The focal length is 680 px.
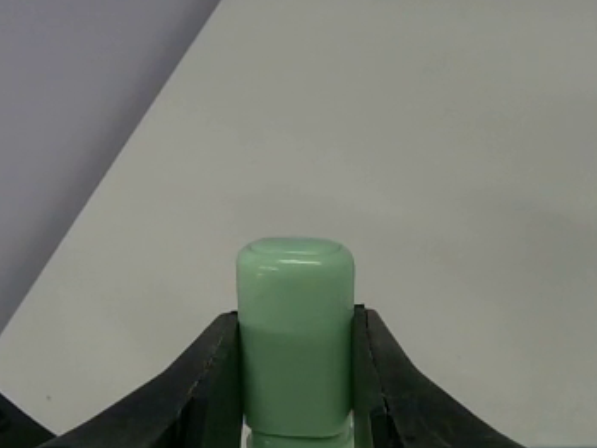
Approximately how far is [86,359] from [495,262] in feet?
0.98

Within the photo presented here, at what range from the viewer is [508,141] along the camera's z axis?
36.6 cm

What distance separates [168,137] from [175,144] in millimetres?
13

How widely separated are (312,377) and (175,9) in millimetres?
538

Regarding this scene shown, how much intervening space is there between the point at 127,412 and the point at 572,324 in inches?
10.04

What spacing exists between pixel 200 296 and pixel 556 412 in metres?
0.24

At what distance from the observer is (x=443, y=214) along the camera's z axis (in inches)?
14.48

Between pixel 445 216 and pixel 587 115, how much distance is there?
3.53 inches

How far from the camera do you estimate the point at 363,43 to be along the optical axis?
47.4 cm

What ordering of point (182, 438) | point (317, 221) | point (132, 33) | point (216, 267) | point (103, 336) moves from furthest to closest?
1. point (132, 33)
2. point (103, 336)
3. point (216, 267)
4. point (317, 221)
5. point (182, 438)

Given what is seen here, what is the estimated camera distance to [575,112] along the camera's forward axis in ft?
1.15

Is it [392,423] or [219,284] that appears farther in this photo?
[219,284]

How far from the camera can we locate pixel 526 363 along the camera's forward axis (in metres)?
0.30

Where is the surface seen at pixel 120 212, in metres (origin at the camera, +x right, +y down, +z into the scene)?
(-0.141, -0.008, 0.542)

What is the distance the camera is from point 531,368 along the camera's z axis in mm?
301

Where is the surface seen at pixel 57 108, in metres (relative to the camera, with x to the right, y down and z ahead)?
(-0.200, -0.096, 0.570)

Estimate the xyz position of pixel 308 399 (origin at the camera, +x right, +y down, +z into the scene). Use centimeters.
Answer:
(0.2, 3.7, 14.1)

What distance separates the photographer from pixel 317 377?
0.459 ft

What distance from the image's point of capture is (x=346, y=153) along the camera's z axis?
433 mm

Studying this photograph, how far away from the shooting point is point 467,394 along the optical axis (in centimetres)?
31.2

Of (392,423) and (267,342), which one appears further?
(267,342)

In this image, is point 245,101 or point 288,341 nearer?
point 288,341

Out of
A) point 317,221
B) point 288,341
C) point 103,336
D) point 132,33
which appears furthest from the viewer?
point 132,33
